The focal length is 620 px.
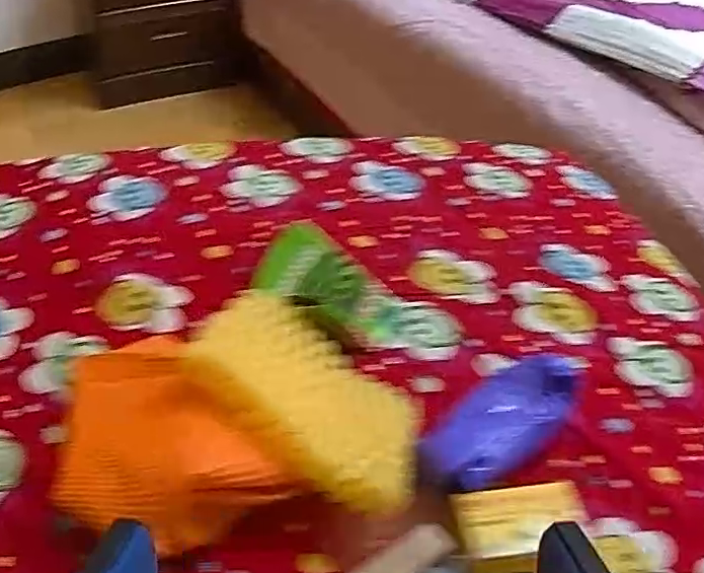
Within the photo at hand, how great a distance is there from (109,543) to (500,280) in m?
0.242

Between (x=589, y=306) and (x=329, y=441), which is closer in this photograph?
(x=329, y=441)

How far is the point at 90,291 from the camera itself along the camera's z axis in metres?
0.263

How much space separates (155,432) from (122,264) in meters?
0.126

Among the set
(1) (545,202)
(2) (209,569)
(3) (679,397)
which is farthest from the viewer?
(1) (545,202)

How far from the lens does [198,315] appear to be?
0.259m

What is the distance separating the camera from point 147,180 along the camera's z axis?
0.333 meters

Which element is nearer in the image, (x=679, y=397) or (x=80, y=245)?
(x=679, y=397)

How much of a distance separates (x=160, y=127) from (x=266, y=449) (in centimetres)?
149.2

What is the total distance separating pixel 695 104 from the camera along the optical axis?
0.839 m

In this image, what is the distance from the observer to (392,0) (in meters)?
1.121

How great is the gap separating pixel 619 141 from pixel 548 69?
215 mm

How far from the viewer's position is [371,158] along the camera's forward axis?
1.245 ft

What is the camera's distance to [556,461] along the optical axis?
0.730ft

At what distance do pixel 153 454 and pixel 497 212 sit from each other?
246 mm

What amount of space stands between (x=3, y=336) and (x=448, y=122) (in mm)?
875

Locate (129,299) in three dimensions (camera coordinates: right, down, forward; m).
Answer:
(-0.097, 0.004, 0.261)

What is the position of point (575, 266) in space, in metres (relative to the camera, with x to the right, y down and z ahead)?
(0.120, -0.013, 0.320)

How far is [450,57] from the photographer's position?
973mm

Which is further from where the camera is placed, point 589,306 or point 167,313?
point 589,306

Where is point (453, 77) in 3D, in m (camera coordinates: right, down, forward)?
(0.162, -0.342, 0.967)

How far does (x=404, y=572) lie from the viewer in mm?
173

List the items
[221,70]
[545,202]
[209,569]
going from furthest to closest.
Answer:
[221,70] → [545,202] → [209,569]
